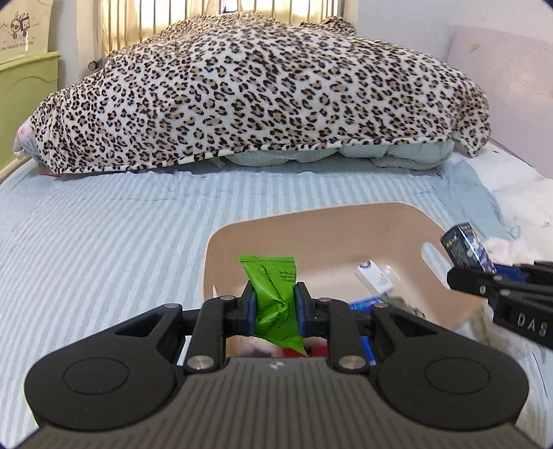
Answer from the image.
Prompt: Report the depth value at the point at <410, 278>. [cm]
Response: 36.0 centimetres.

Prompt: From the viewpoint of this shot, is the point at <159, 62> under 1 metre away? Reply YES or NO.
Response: YES.

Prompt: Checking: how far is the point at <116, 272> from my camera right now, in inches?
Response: 13.9 inches.

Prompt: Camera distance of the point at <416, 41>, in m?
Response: 0.934 metres.

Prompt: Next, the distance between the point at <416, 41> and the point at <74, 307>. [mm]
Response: 1620 millimetres.

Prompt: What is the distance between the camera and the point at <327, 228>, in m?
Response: 0.346 metres.

